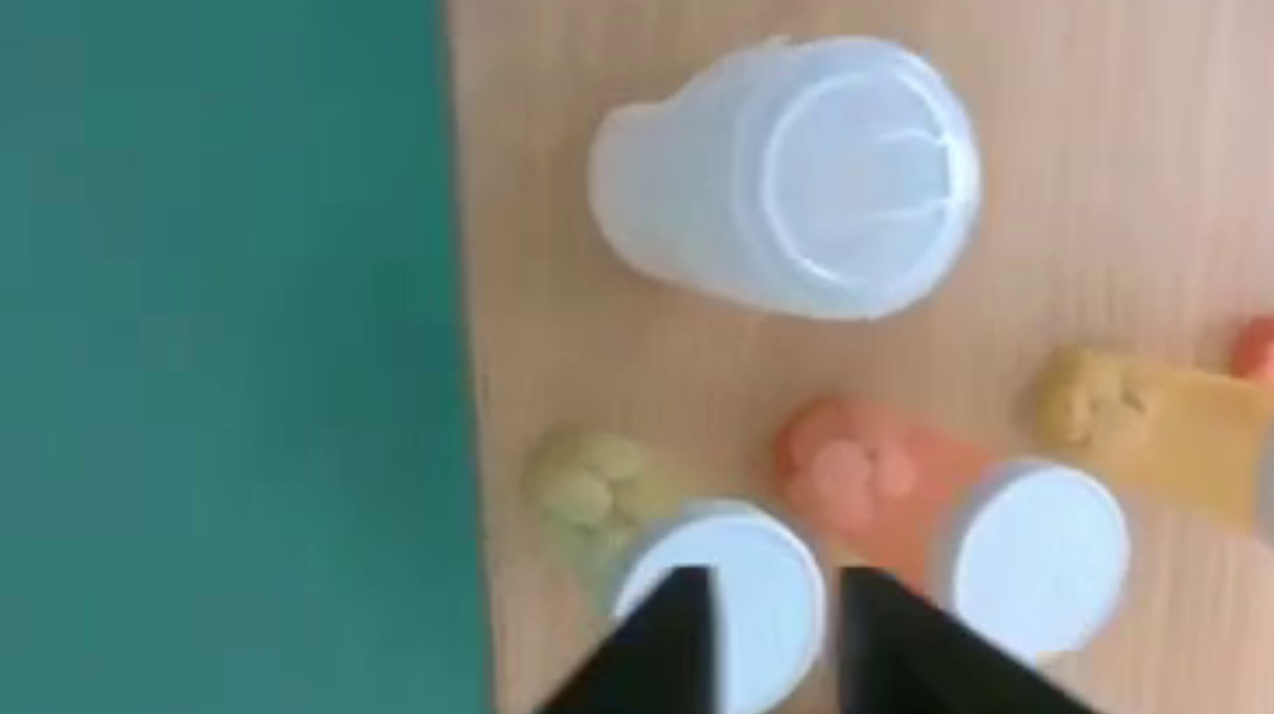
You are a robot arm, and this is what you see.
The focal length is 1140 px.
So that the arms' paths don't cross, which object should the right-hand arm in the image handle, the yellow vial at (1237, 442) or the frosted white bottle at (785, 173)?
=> the yellow vial
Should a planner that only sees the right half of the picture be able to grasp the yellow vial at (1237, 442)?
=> yes
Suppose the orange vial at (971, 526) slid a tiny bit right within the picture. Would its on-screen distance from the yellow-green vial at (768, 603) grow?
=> yes
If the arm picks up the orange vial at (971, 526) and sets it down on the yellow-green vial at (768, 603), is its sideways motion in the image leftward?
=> yes
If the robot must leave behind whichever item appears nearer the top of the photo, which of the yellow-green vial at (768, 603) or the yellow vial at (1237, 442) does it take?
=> the yellow-green vial
